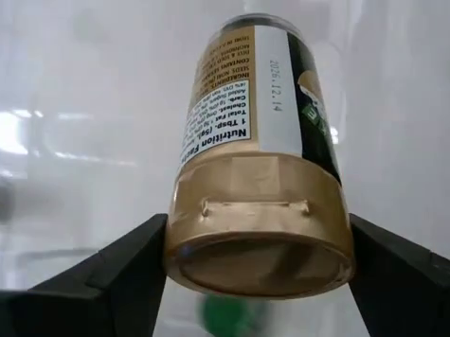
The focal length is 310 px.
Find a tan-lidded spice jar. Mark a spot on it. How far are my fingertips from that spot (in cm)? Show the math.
Where the fingertips would meet: at (255, 227), depth ≈ 11.0 cm
Tan-lidded spice jar: at (255, 142), depth ≈ 8.7 cm
Ahead = object depth - fingertip depth = 8.7 - 11.0 = -2.3 cm
Right of the fingertips ≈ -0.2 cm
Down from the fingertips ≈ -2.8 cm
Distance = sqrt(ahead^2 + right^2 + down^2) = sqrt((-2.3)^2 + (-0.2)^2 + (-2.8)^2) = 3.6 cm
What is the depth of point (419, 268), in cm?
6.6
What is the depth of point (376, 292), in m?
0.081
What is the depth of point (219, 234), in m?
0.075
